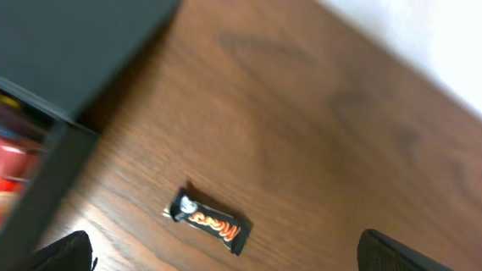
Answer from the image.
### Give me the side offset to the box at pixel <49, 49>, measured from the fingertips. Answer in millimetres. Number only. Positive means right.
-131

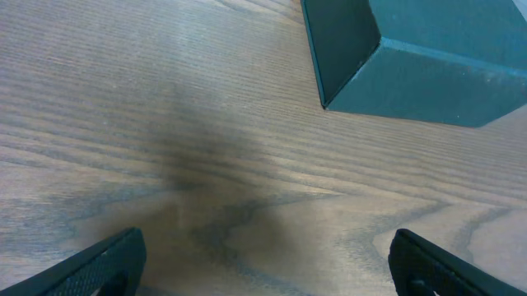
### Give me the side offset to the dark teal matte cardboard box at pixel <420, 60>, measured from the fingertips. Answer in millimetres. Number only. Use signs: + is right.
114

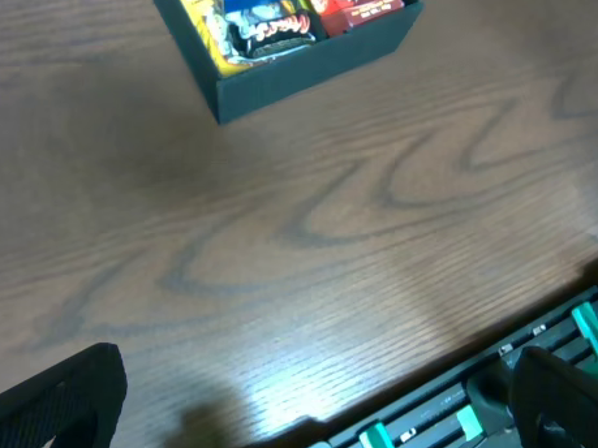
### Give me the side offset to the dark teal matte cardboard box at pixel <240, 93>, measured from the fingertips. Answer in millimetres. Number only. Count right as positive.
-62

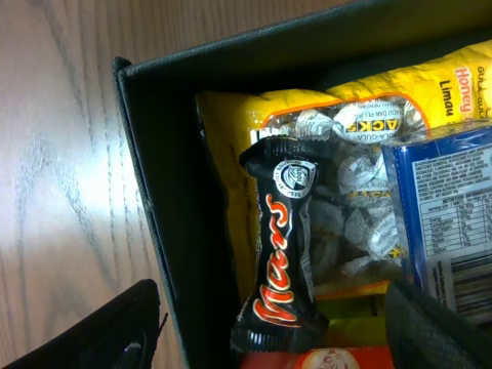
### Give me the side offset to the box at pixel <367, 37>, measured from the fingertips. Answer in millimetres. Number only. Count right as positive.
35

